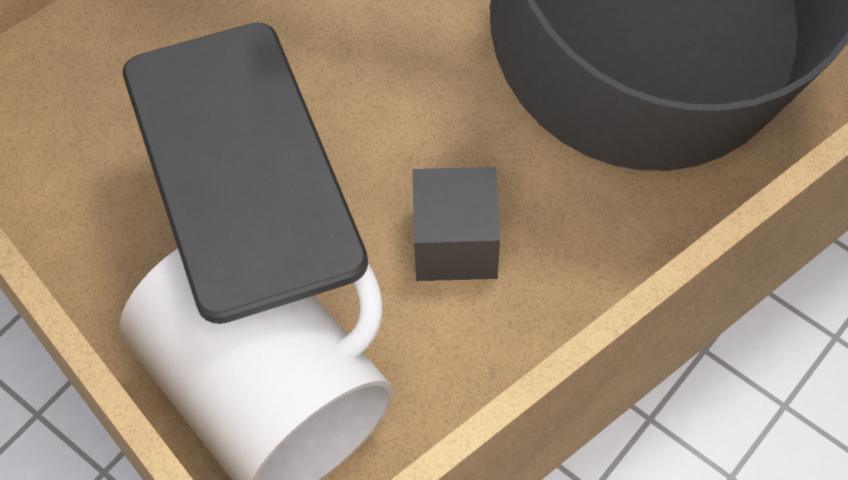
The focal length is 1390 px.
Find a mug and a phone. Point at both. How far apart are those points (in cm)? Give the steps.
Mug: pixel (262, 376), depth ≈ 59.5 cm
Phone: pixel (242, 173), depth ≈ 62.4 cm
Offset in the image plane ≈ 8.9 cm
Depth offset = 62.4 - 59.5 = 2.9 cm
Total distance = sqrt(offset in the image plane^2 + depth offset^2) = sqrt(8.9^2 + 2.9^2) = 9.4 cm
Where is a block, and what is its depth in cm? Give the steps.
Location: (456, 223)
Edges: (454, 168), (458, 279)
Size in pixels = sqrt((458 - 454)^2 + (279 - 168)^2) = 111 px
Real size ≈ 5.7 cm
Depth = focal length * real size / size in pixels = 1390 * 5.7 / 111 = 71.4 cm
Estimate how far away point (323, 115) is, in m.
0.75
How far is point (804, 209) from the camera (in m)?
0.62
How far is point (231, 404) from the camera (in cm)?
59.8
